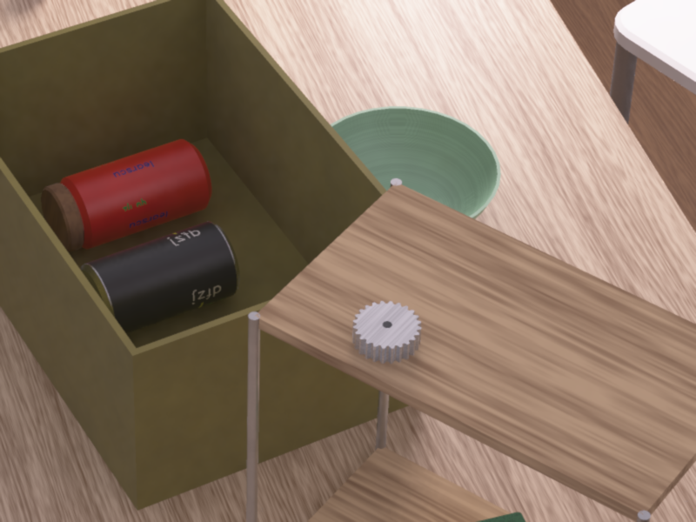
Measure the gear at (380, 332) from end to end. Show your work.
Real span: about 4.6 cm
Opposite edges: (352, 332), (420, 332)
Apparent span = 420 - 352 = 68 px
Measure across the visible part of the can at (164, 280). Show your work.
Real span: about 6.6 cm
Opposite edges: (150, 241), (177, 315)
Apparent span = sqrt((177 - 150)^2 + (315 - 241)^2) = 79 px
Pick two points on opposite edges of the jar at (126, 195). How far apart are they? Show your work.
Real span: about 6.2 cm
Opposite edges: (115, 161), (138, 231)
Apparent span = sqrt((138 - 115)^2 + (231 - 161)^2) = 74 px
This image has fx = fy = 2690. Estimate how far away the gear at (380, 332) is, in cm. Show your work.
Depth = focal length * real span / apparent span = 2690 * 4.6 / 68 = 182.0 cm
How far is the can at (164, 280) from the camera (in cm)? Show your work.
Depth = focal length * real span / apparent span = 2690 * 6.6 / 79 = 224.7 cm
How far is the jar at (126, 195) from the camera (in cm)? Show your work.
Depth = focal length * real span / apparent span = 2690 * 6.2 / 74 = 225.4 cm
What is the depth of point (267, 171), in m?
2.329
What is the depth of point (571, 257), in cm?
233.4
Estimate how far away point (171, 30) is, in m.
2.329
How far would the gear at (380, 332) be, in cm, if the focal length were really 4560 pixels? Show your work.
Depth = focal length * real span / apparent span = 4560 * 4.6 / 68 = 308.5 cm
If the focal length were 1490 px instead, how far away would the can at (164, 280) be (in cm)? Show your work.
Depth = focal length * real span / apparent span = 1490 * 6.6 / 79 = 124.5 cm
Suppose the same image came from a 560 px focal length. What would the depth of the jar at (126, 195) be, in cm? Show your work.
Depth = focal length * real span / apparent span = 560 * 6.2 / 74 = 46.9 cm
